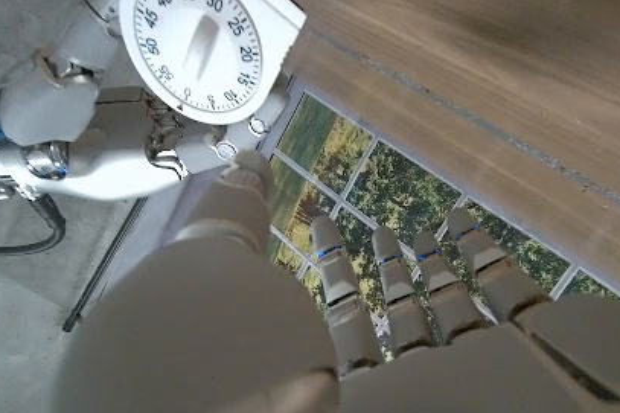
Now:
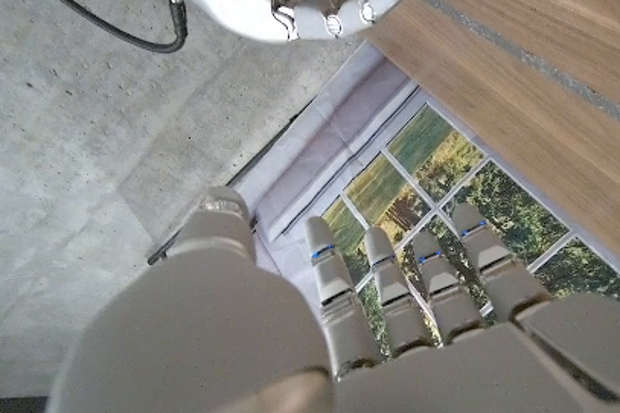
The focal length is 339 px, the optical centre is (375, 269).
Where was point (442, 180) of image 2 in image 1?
[339, 171]
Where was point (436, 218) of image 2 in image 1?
[343, 210]
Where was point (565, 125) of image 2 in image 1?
[422, 114]
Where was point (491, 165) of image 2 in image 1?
[380, 145]
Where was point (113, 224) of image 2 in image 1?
[5, 306]
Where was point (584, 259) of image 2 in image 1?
[478, 218]
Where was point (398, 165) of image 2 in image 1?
[293, 164]
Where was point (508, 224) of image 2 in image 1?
[408, 201]
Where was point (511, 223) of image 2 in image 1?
[410, 198]
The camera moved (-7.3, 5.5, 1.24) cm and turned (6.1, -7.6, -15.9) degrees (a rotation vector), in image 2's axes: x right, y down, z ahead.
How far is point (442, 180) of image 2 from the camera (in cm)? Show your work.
Same point in image 1: (339, 171)
Lens distortion: small, but non-square pixels can throw off triangulation
Depth ≈ 67.2 cm
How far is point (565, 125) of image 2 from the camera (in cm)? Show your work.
Same point in image 1: (422, 114)
Lens distortion: small, but non-square pixels can throw off triangulation
Depth ≈ 39.1 cm
